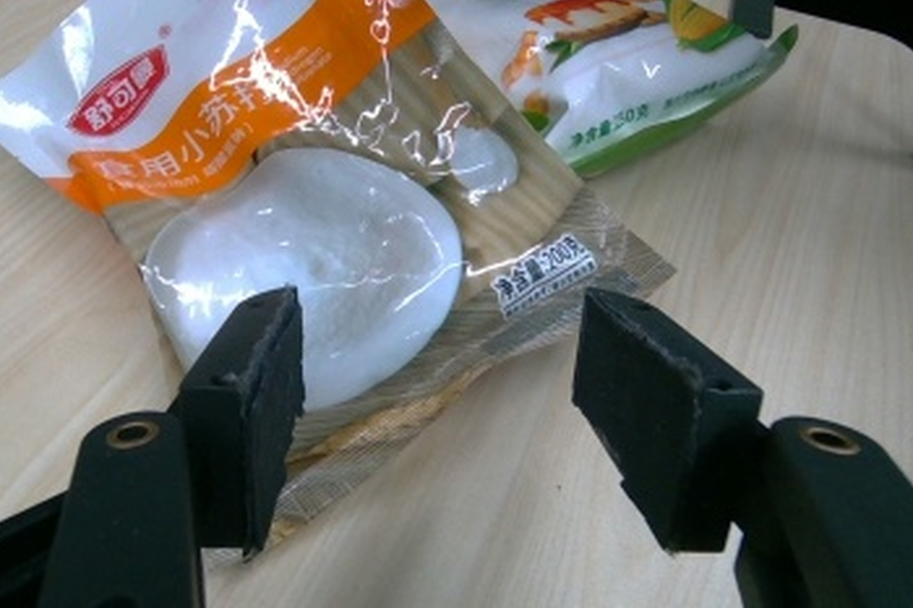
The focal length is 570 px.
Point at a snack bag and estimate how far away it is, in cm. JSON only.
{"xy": [269, 121], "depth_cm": 19.0}
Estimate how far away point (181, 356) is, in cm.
15.3
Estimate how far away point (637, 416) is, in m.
0.08
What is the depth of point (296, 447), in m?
0.15
